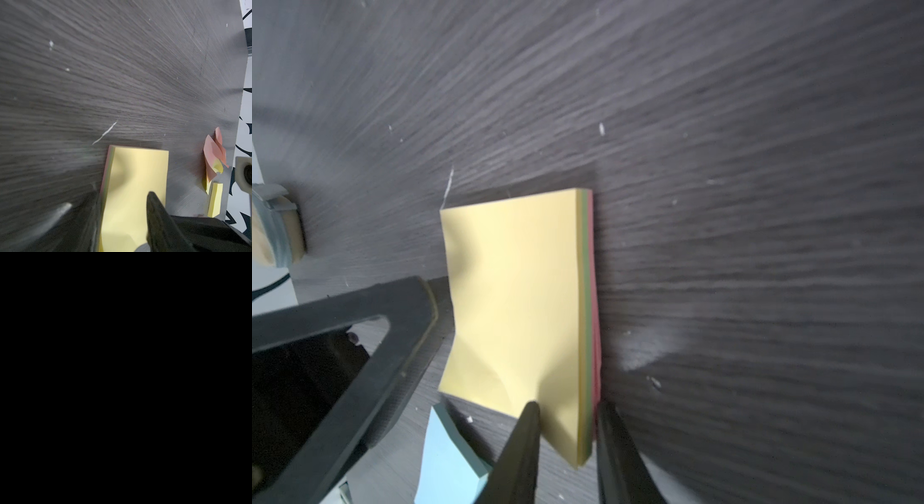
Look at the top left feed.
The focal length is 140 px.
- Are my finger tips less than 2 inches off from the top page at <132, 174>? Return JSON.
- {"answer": true}
